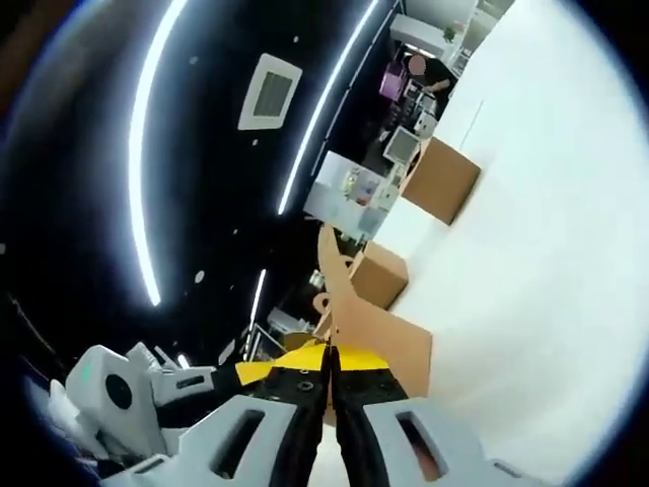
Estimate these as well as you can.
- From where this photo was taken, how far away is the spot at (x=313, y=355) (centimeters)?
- The spot at (x=313, y=355) sits about 9.4cm away.
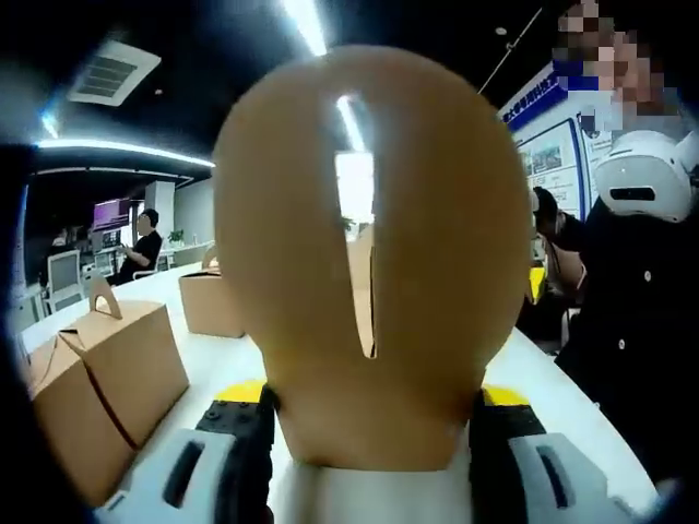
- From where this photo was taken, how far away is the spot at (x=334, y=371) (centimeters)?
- The spot at (x=334, y=371) sits about 7.4cm away.
